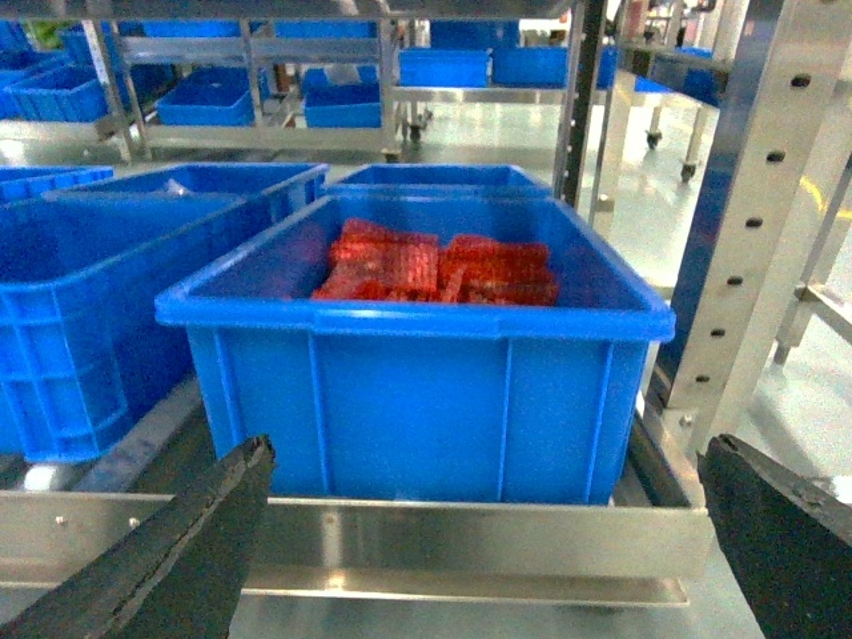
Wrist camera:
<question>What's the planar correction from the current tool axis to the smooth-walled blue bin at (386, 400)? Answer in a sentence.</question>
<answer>Aligning the claw with the smooth-walled blue bin at (386, 400) in the gripper's own frame takes 0.047 meters to the left and 0.160 meters down.</answer>
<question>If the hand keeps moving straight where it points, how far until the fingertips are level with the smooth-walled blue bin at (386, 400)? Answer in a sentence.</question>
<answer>Projected onto the approach axis, the distance from the fingertips to the smooth-walled blue bin at (386, 400) comes to 0.224 meters.</answer>
